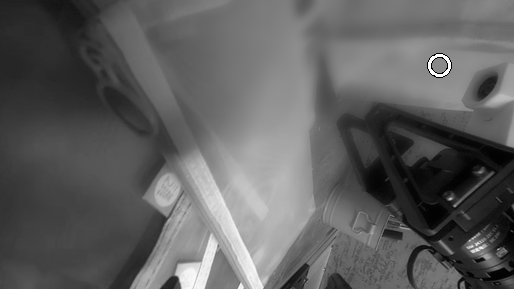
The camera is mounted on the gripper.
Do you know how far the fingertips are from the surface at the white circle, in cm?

27.6

